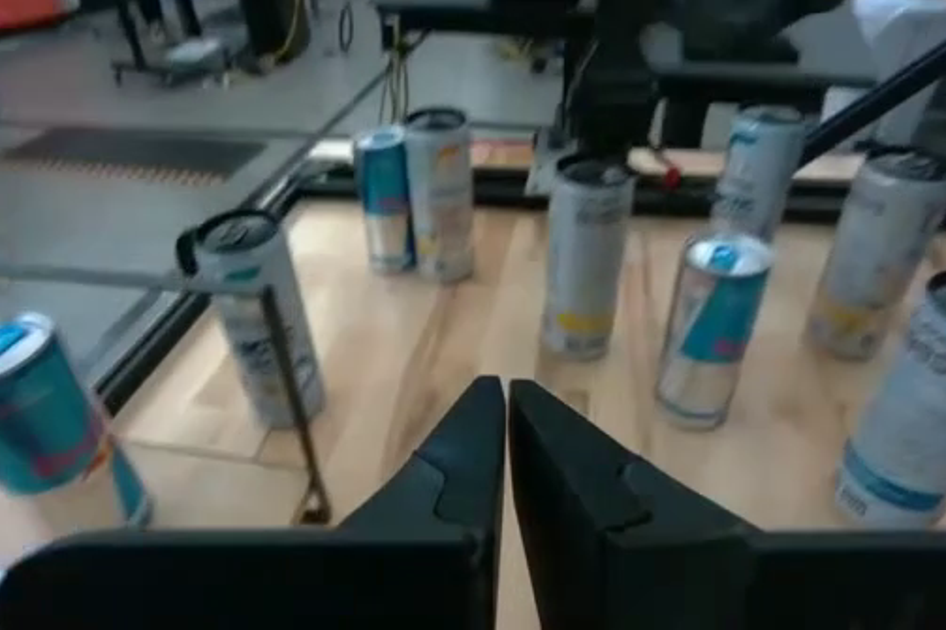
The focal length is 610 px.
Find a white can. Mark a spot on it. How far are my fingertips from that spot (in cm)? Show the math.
Where the fingertips would meet: at (505, 403), depth: about 11.0 cm
White can: at (437, 125), depth: about 51.6 cm
Forward = object depth - fingertip depth = 51.6 - 11.0 = 40.6 cm
Right of the fingertips: about -2.0 cm
Down from the fingertips: about -16.5 cm
Distance = sqrt(forward^2 + right^2 + down^2) = sqrt(40.6^2 + (-2.0)^2 + (-16.5)^2) = 43.9 cm
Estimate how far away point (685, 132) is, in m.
0.920
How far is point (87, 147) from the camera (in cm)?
321.7
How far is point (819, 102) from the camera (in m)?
0.828
